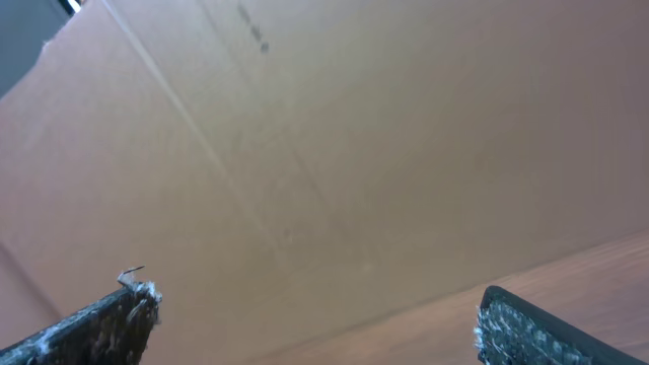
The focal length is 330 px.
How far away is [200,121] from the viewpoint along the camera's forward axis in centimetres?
57.7

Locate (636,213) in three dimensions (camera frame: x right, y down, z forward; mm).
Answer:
(445, 46, 461)

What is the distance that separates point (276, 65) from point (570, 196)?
480 millimetres

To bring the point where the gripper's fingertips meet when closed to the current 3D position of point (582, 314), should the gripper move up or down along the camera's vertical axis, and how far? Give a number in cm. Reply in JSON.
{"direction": "down", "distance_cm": 13.1}

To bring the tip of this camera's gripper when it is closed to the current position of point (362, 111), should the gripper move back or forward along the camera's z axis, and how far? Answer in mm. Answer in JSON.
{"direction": "forward", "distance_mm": 411}

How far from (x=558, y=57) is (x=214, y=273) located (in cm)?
68.5

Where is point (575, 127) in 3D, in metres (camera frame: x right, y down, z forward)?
(0.347, -0.073, 0.445)

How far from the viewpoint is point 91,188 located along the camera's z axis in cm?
68.4

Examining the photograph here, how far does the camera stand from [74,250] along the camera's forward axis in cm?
75.8

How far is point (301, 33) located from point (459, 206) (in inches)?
14.16

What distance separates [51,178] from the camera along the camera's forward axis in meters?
0.702

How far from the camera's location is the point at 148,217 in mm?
673

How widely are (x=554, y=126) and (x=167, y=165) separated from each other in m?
0.639

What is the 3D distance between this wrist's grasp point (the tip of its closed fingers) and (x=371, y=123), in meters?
0.439

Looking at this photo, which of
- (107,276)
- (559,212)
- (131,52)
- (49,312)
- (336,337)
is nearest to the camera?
(559,212)

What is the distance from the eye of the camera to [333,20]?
1.557 feet

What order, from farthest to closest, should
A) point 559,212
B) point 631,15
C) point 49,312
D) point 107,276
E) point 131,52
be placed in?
point 49,312, point 107,276, point 131,52, point 559,212, point 631,15

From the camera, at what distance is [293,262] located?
62.5 centimetres

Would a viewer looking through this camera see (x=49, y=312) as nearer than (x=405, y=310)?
No

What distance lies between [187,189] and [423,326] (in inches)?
19.28

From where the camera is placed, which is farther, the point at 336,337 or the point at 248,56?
the point at 336,337

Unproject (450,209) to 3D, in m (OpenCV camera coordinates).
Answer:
(0.205, 0.045, 0.521)

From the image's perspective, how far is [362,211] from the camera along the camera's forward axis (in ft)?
1.833

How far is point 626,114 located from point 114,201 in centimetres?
87.9

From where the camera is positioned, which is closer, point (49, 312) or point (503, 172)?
point (503, 172)

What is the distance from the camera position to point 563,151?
18.01 inches

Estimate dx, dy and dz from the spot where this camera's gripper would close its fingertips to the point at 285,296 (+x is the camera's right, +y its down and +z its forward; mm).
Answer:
(-72, 196, 560)
